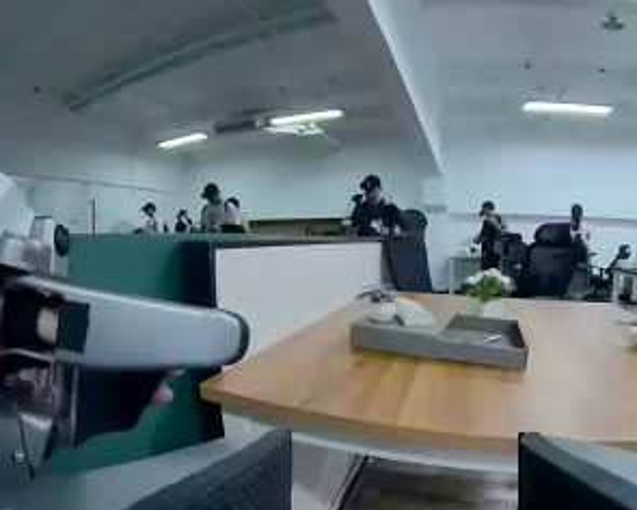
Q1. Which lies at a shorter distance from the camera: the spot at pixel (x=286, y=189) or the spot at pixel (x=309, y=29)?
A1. the spot at pixel (x=309, y=29)

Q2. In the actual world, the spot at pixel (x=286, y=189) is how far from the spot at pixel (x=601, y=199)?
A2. 5.44 m

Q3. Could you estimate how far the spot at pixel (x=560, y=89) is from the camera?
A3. 3.77 m

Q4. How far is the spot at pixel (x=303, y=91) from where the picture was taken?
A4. 4.89 m

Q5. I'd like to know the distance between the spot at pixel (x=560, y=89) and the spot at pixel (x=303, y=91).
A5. 3.93 m

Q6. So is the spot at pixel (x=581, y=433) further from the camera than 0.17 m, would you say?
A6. yep

